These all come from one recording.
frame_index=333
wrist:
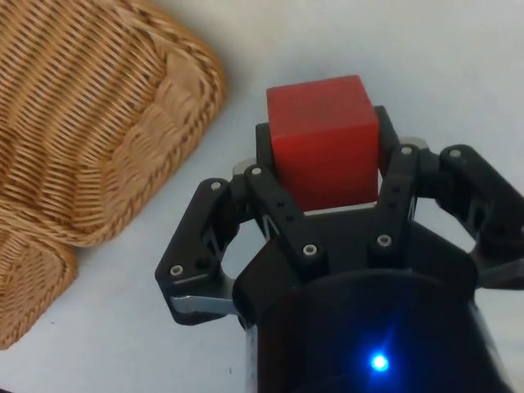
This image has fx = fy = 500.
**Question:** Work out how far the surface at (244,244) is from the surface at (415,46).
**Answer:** Approximately 0.234 m

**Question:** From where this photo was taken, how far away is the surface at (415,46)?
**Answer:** Approximately 0.350 m

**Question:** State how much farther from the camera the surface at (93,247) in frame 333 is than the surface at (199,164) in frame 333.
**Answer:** Approximately 0.065 m

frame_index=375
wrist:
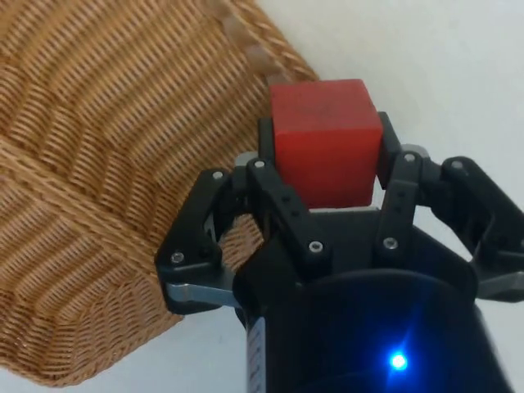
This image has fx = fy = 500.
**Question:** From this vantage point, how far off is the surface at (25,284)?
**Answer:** Approximately 0.477 m

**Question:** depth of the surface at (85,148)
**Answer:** Approximately 0.372 m

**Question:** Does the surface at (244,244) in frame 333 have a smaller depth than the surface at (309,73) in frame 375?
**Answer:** No

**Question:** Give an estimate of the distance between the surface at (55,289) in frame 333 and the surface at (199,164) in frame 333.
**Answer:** Approximately 0.160 m

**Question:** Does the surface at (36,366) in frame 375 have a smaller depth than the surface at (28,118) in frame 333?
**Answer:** No

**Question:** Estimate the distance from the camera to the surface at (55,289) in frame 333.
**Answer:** Approximately 0.420 m

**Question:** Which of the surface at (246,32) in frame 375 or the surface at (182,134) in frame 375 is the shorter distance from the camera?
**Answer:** The surface at (246,32) in frame 375

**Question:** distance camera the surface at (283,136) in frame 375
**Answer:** Approximately 0.197 m

